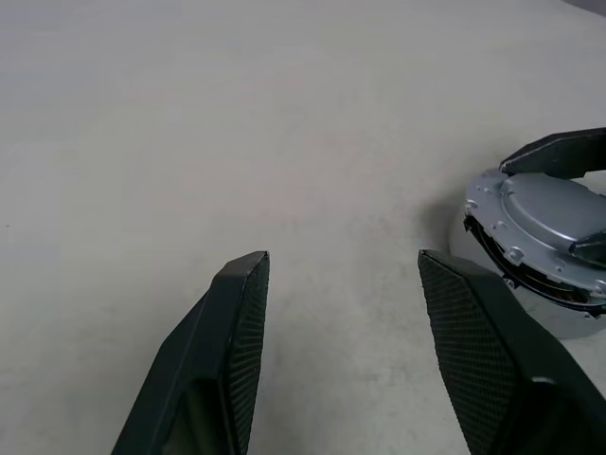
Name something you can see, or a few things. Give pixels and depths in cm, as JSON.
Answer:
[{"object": "lid", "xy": [549, 217], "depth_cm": 17.1}, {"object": "motor housing", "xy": [559, 309], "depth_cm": 16.4}]

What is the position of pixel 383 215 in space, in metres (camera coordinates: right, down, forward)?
(0.048, -0.008, 0.222)

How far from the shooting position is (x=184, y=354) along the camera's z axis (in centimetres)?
6.3

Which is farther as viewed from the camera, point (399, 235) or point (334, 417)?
point (399, 235)

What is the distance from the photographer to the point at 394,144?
26.6cm

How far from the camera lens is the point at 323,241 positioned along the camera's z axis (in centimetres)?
20.5

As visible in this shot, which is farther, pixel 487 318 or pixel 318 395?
pixel 318 395

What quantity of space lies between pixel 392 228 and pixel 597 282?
0.319 ft

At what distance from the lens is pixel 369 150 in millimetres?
259

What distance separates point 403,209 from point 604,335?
0.392ft

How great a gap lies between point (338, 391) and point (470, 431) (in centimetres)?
8.8

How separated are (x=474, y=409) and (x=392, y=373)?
0.319 feet

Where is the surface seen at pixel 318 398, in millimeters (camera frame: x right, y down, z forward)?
(6, 69, 151)

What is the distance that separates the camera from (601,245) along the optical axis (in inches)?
5.94

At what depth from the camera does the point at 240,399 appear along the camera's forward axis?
0.067 meters

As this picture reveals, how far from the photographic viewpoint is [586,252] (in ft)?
0.504

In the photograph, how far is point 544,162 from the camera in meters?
0.196
